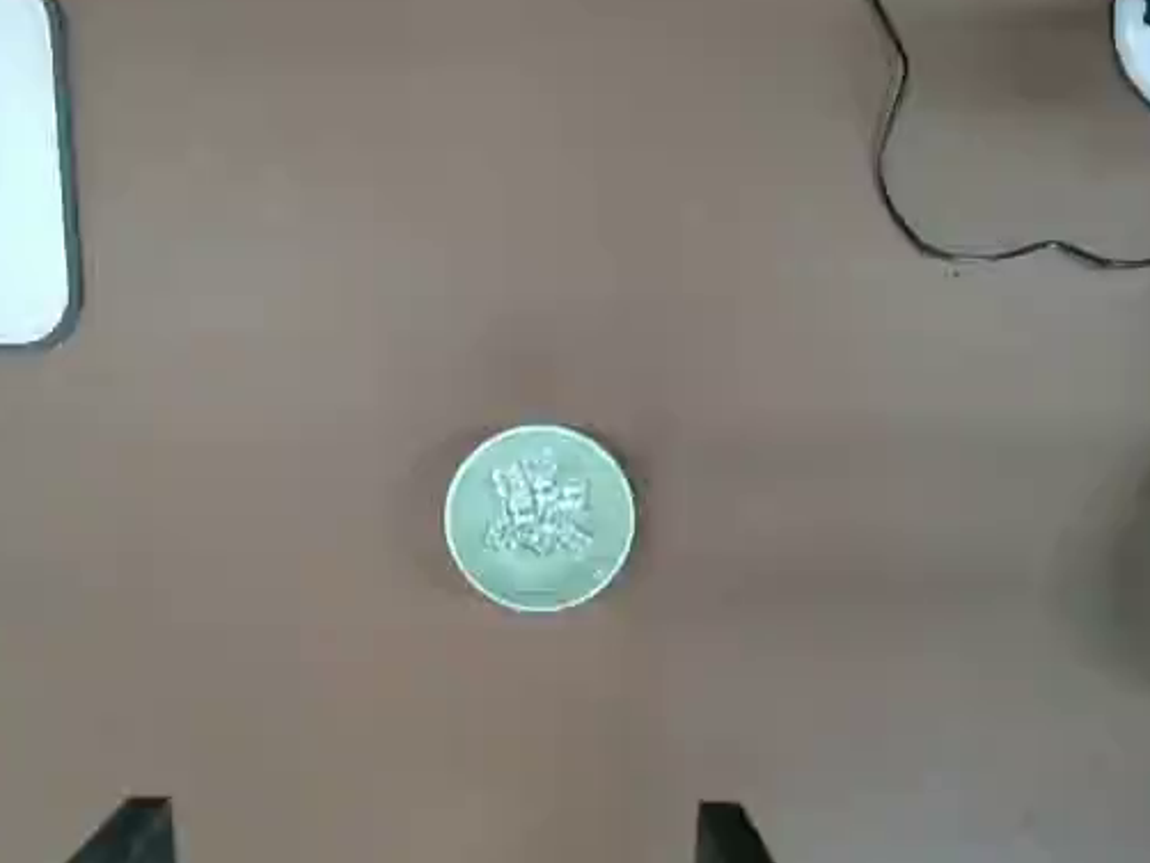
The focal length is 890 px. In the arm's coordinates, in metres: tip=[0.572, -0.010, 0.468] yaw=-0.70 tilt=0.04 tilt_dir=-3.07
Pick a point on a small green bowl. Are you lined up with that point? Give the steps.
Small green bowl: at (539, 520)
Going straight down, the gripper lands at: (505, 500)
Offset right in the image ≈ 0.022 m
Offset up in the image ≈ -0.013 m
Image right, in the arm's axes = (cos(yaw), sin(yaw)) = (cos(-0.70), sin(-0.70)) = (0.765, -0.644)
Image up, in the arm's axes = (-sin(yaw), cos(yaw)) = (0.644, 0.765)
Move = offset right · image right + offset up · image up = 0.022 · (0.765, -0.644) + (-0.013) · (0.644, 0.765) = (0.008, -0.024) m
Goal = tip + move = (0.572, -0.010) + (0.008, -0.024) = (0.580, -0.034) m
Length of the move = √(0.008² + (-0.024)²) = 0.025 m
Lined up (within 0.02 m)? 0.025 ≥ 0.02, so no
